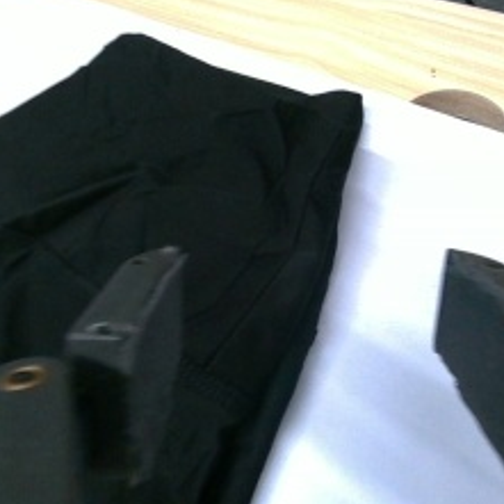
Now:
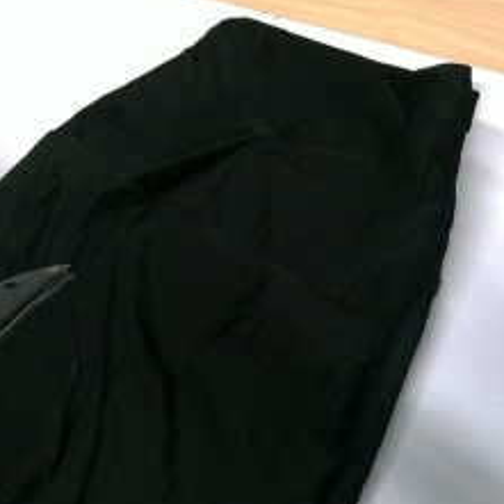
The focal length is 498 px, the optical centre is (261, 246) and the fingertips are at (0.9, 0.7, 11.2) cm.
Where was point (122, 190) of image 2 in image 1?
out of view
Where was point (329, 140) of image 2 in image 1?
[214, 175]
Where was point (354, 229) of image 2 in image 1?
[228, 279]
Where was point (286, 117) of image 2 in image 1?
[173, 148]
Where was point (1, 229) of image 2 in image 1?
out of view
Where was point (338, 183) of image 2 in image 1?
[217, 226]
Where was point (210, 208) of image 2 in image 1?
[86, 255]
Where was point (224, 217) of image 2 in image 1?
[99, 266]
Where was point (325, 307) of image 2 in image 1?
[189, 370]
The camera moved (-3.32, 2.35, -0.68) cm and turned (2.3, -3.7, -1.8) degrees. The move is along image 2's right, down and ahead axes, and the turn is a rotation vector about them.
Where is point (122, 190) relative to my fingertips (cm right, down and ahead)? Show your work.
Same point in image 1: out of view, so can't triangulate
Depth ≈ 19.7 cm
Right of the camera = (x − centre x) × depth / focal length = (122 − 261) × 19.7 / 498 = -5.5 cm
Down from the camera = (y − centre y) × depth / focal length = (190 − 246) × 19.7 / 498 = -2.2 cm
Offset = (right, down, depth) − fingertips = (-5.5, -2.2, 19.7) − (0.9, 0.7, 11.2) = (-6.4, -2.9, 8.5) cm
Would the fingertips close on that exact spot? no
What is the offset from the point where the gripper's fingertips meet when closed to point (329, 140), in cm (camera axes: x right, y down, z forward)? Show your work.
Same point in image 1: (214, 175)
Lens distortion: small
With the camera's turn undone = (214, 175) rotated by (-2.3, 3.7, 1.8) degrees = (248, 195)
Parallax in x = 248 − 329 = -81 px
Pixels from centre = 248 − 261 = -13 px
Depth = (focal length × move right − pixels from centre × move ahead) / parallax = (498 × (-3.32) − (-13) × (-0.68)) / (-81) = (-1653.36 − 8.84) / (-81) = -1662.2 / (-81) = 20.5 cm
Right of the camera = (x − centre x) × depth / focal length = (329 − 261) × 20.5 / 498 = 2.8 cm
Down from the camera = (y − centre y) × depth / focal length = (140 − 246) × 20.5 / 498 = -4.4 cm
Offset = (right, down, depth) − fingertips = (2.8, -4.4, 20.5) − (0.9, 0.7, 11.2) = (1.9, -5.1, 9.3) cm
Would the fingertips close on that exact spot? no
